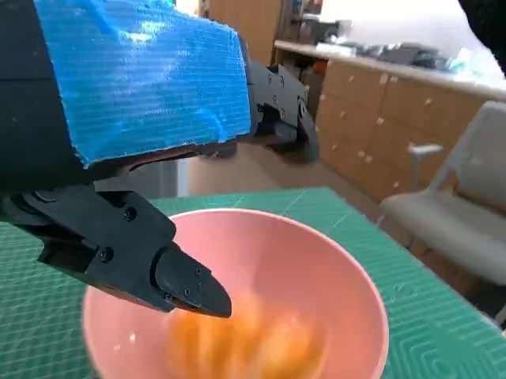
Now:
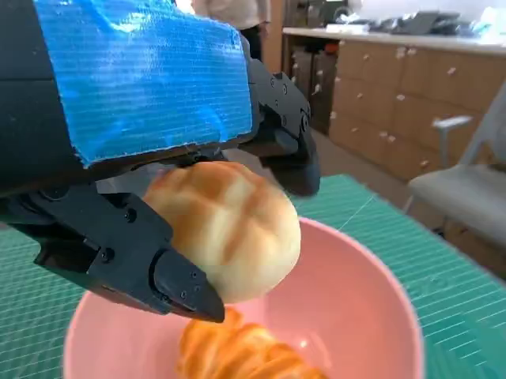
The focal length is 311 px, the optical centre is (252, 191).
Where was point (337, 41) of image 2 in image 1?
[326, 61]
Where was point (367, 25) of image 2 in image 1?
[354, 49]
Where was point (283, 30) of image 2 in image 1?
[274, 43]
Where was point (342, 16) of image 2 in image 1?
[332, 37]
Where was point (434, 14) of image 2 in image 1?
[416, 48]
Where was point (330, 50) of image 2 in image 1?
[318, 69]
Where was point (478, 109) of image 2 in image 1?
[449, 140]
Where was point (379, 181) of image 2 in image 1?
[354, 198]
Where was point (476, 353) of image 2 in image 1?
[433, 352]
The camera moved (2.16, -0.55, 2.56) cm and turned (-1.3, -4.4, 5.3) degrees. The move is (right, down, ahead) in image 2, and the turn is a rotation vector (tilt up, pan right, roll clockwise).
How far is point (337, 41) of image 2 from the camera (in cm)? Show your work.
Same point in image 1: (326, 61)
Lens distortion: small
Without the rotation = (326, 61) rotated by (1.3, 4.4, -5.3) degrees = (339, 42)
Shift in x = 339 - 337 = 2 px, too small to triangulate
Depth ≈ 250.7 cm
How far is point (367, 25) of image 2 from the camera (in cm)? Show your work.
Same point in image 1: (354, 49)
Lens distortion: small
Without the rotation = (354, 49) rotated by (1.3, 4.4, -5.3) degrees = (368, 26)
Shift in x = 368 - 367 = 1 px, too small to triangulate
Depth ≈ 246.9 cm
